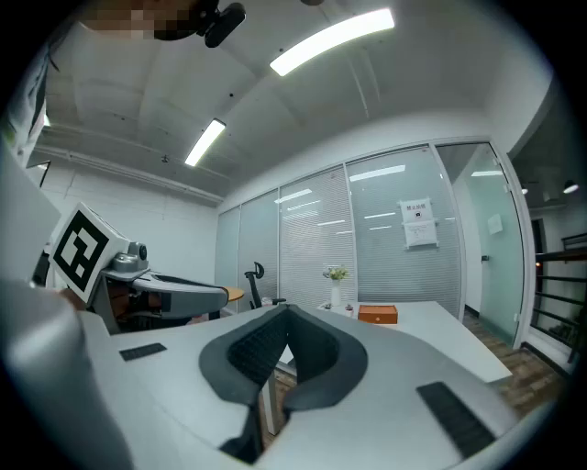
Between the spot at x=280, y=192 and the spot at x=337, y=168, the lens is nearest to the spot at x=337, y=168.
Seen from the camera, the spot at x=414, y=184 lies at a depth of 115 cm.
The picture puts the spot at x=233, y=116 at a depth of 195 cm.
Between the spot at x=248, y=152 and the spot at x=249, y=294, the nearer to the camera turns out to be the spot at x=249, y=294.
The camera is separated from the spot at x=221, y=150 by 264 cm.
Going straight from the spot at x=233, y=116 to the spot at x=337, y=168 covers 212 cm.
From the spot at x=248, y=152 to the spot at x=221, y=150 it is 61 cm.
